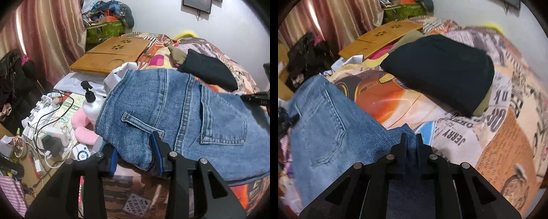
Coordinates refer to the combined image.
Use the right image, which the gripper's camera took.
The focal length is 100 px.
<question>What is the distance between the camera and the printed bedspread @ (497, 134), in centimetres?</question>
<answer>12.2 cm</answer>
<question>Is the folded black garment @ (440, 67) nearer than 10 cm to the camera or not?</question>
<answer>no</answer>
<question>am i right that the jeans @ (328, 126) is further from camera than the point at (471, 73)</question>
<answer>no</answer>
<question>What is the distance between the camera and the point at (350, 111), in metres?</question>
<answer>0.150 m</answer>
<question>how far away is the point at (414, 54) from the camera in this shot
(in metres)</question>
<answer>0.218 m</answer>
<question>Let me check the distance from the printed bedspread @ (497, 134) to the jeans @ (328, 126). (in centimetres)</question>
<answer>27.5 cm</answer>
